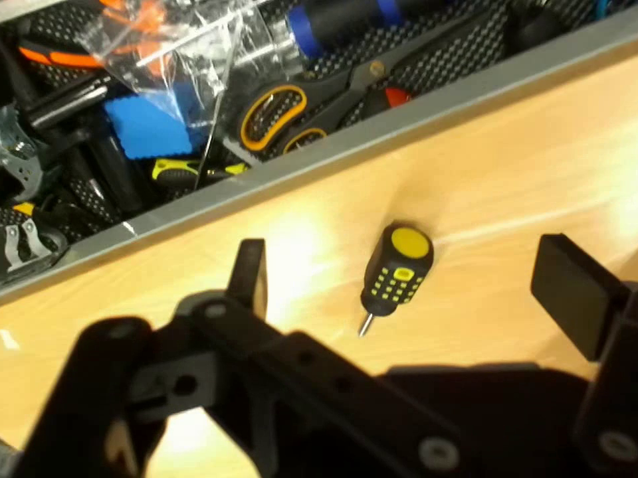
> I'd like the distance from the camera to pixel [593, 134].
0.237 m
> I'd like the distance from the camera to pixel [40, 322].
0.367 m
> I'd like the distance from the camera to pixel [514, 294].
0.303 m
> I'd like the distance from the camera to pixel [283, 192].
0.280 m
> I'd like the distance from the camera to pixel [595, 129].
0.235 m
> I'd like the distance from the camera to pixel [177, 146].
0.364 m
